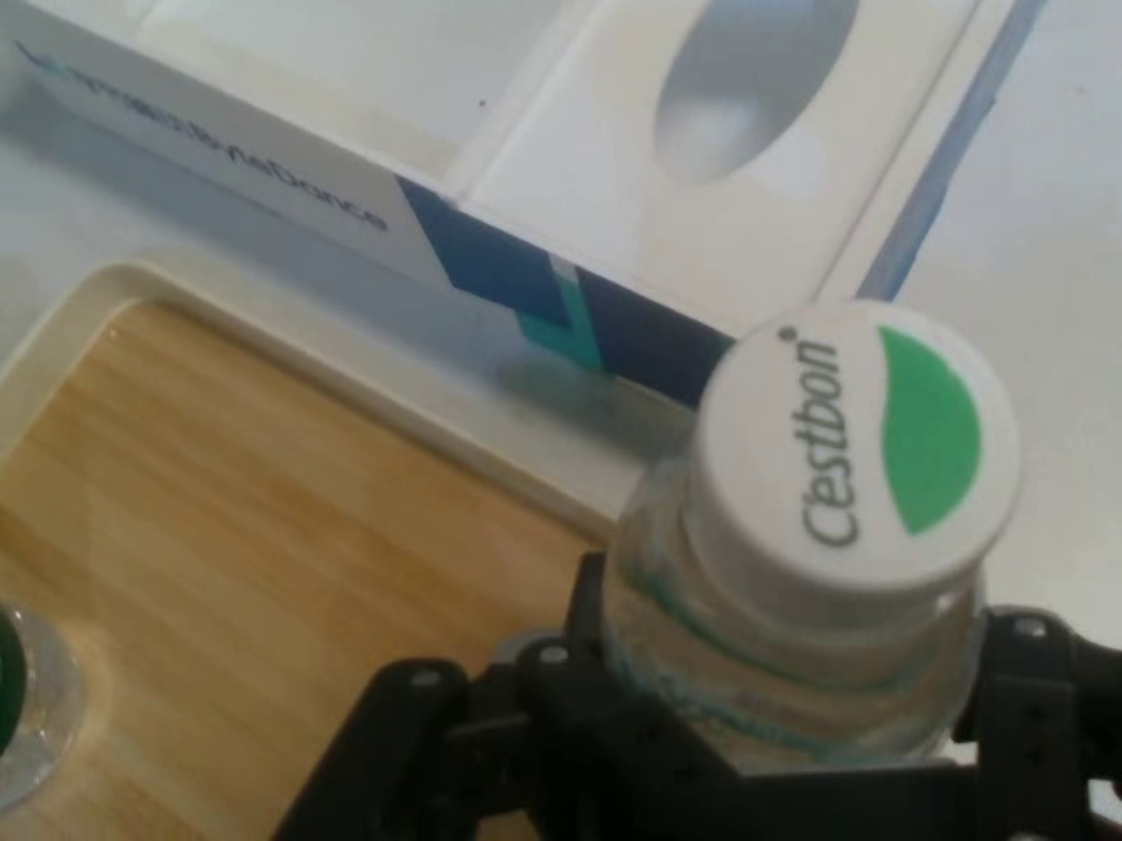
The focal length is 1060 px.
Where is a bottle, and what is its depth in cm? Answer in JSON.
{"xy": [41, 678], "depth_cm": 29.7}
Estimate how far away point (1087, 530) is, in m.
0.303
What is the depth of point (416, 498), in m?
0.331
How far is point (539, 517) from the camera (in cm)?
32.4
